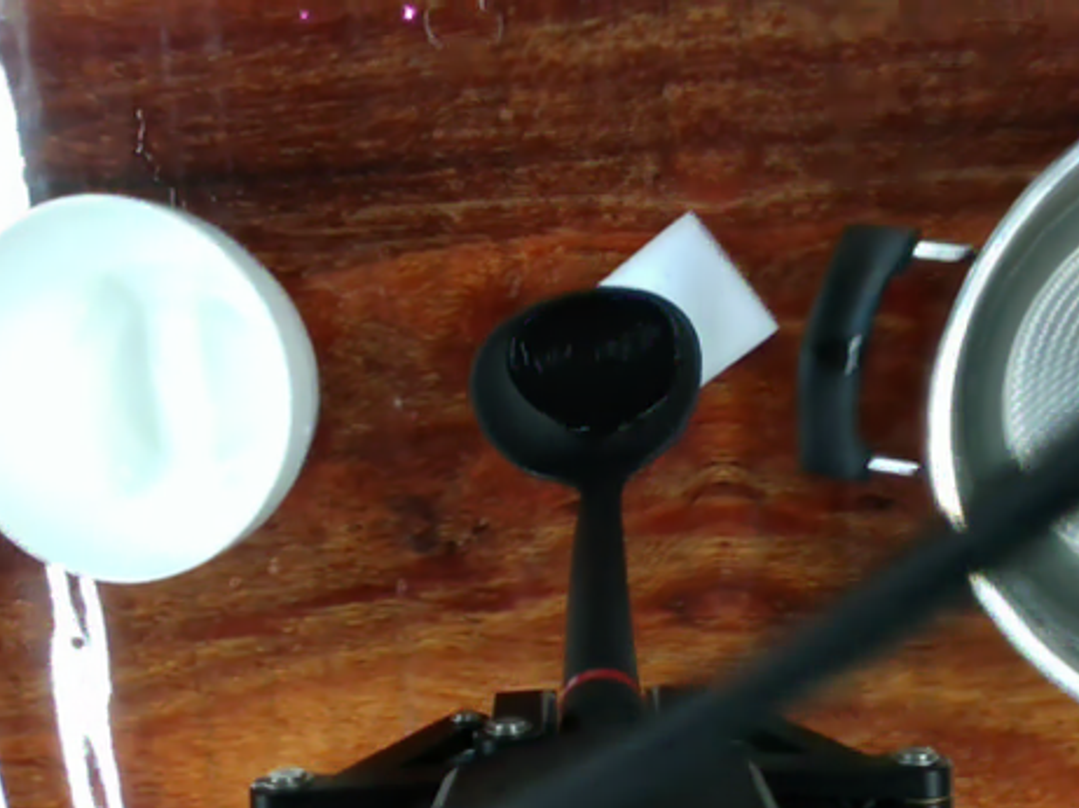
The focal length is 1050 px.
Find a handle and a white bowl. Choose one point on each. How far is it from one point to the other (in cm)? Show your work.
Handle: pixel (871, 256), depth ≈ 41.4 cm
White bowl: pixel (127, 371), depth ≈ 57.1 cm
Difference in the image plane ≈ 36.4 cm
Depth difference = 57.1 - 41.4 = 15.7 cm
Straight-line distance = √(difference in the image plane² + depth difference²) = √(36.4² + 15.7²) = 39.6 cm
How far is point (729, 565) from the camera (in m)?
0.550
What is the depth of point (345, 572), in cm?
58.4
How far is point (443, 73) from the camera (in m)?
0.533
